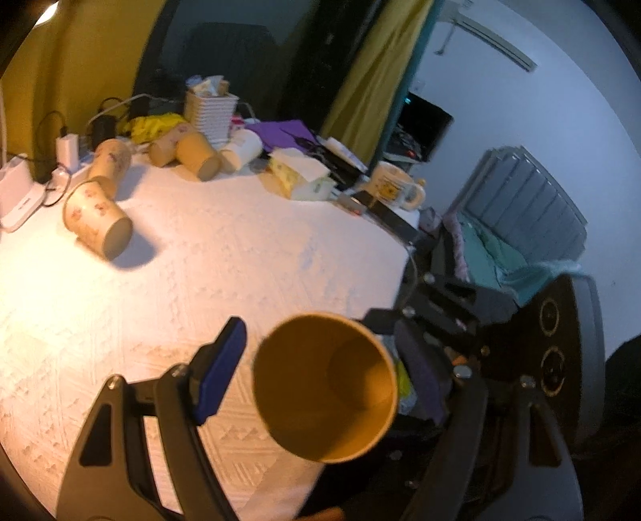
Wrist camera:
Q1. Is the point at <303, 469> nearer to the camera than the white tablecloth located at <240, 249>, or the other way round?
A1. the point at <303, 469>

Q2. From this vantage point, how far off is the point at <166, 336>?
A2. roughly 18.8 cm

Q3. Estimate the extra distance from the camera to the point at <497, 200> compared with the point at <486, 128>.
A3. roughly 24.7 cm

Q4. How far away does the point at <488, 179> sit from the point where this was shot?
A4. roughly 167.5 cm

